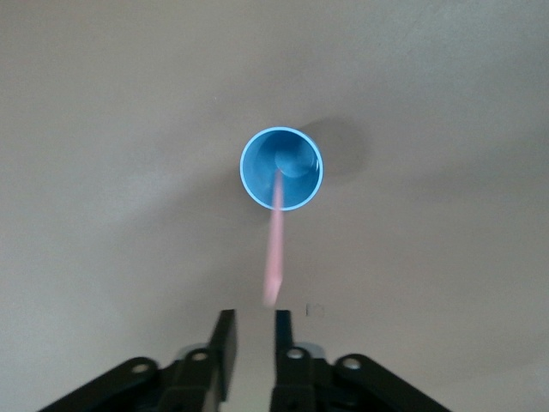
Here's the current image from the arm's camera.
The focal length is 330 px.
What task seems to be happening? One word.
Placing
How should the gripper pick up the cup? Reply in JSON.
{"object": "blue cup", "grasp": "pinch the rim or opposite sides", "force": "gentle", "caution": "keep it upright and avoid knocking the pink item"}
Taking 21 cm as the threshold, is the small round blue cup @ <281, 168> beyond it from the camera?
Yes.
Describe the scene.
A blue cup, seen from above, stands on a plain grey surface with a long, thin pink object sticking out over its rim. The two black jaws of a gripper reach in from the bottom of the view, open and near the pink object's outer end.
